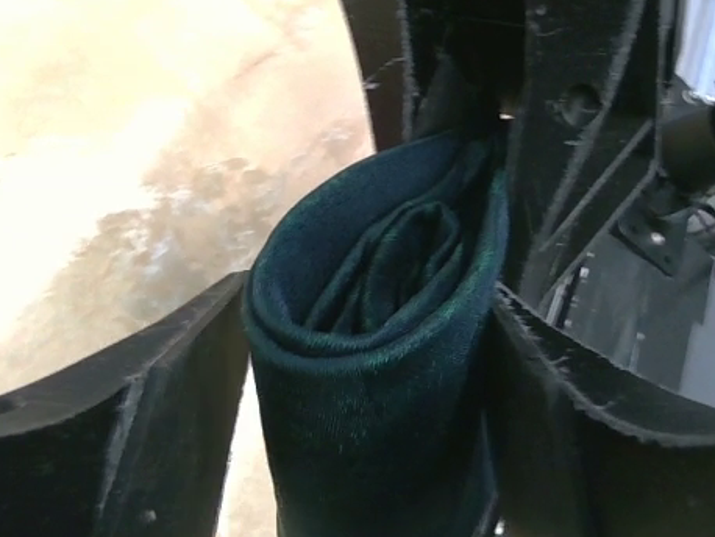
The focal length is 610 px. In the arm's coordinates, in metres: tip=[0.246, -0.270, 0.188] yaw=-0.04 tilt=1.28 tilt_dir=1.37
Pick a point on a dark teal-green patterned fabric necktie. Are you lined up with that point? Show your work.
Dark teal-green patterned fabric necktie: pixel (372, 288)
Going straight down, the gripper lands at: (363, 288)
Offset right in the image ≈ -0.009 m
Offset up in the image ≈ -0.005 m
Image right, in the arm's axes = (cos(yaw), sin(yaw)) = (cos(-0.04), sin(-0.04)) = (0.999, -0.040)
Image up, in the arm's axes = (-sin(yaw), cos(yaw)) = (0.040, 0.999)
Move = offset right · image right + offset up · image up = -0.009 · (0.999, -0.040) + (-0.005) · (0.040, 0.999) = (-0.009, -0.005) m
Target = tip + move = (0.246, -0.270) + (-0.009, -0.005) = (0.237, -0.275) m
Length of the move = √((-0.009)² + (-0.005)²) = 0.010 m
Lined up (within 0.02 m)? 0.010 < 0.02, so yes
